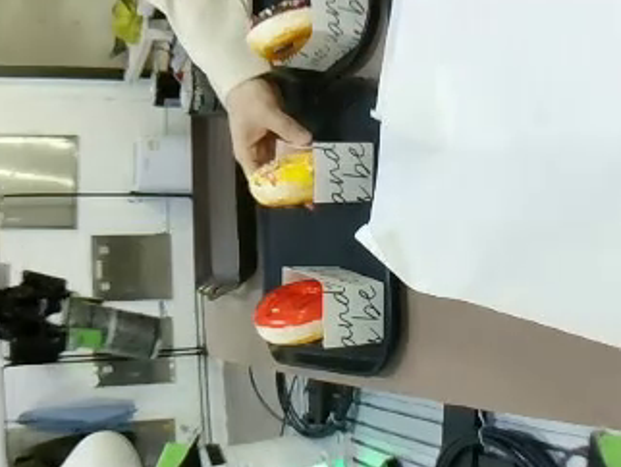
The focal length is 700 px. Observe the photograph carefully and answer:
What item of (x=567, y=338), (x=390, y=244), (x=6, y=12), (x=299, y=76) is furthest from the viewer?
(x=6, y=12)

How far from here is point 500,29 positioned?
380 mm

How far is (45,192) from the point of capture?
3.807m

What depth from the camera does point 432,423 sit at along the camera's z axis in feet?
2.596

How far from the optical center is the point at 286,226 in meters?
0.788

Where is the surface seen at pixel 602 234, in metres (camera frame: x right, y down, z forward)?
(0.134, 0.000, 0.303)

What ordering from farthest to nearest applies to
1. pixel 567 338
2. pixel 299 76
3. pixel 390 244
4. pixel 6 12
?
pixel 6 12 → pixel 299 76 → pixel 390 244 → pixel 567 338

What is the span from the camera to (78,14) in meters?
3.862

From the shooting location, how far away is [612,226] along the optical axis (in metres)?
0.301

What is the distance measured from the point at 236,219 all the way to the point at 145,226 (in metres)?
3.156

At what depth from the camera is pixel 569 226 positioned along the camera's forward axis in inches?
12.87

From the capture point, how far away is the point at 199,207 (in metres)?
1.150

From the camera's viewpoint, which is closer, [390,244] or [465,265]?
[465,265]

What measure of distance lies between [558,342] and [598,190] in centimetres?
10.6

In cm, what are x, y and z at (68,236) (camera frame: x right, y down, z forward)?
(-138.7, 0.8, 384.5)

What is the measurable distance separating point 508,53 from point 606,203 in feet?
0.379

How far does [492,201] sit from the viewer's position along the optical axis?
41.7 centimetres

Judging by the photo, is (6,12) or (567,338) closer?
(567,338)

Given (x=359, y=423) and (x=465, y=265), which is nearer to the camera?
(x=465, y=265)

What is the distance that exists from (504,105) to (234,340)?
67.6 cm

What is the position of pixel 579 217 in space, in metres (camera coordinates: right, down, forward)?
(0.131, -0.009, 0.325)

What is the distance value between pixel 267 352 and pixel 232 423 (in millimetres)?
3281

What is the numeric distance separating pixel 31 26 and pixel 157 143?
104.7 cm
